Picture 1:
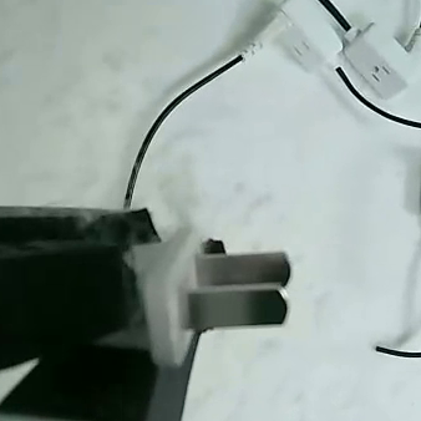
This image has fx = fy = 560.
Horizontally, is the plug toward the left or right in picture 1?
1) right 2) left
1
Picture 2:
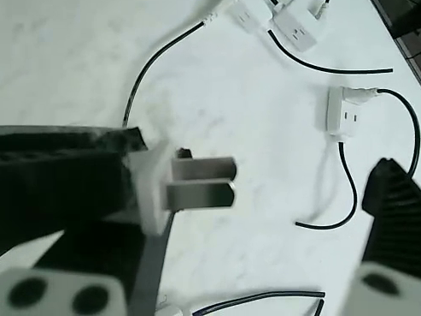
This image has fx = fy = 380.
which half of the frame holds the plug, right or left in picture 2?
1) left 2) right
2
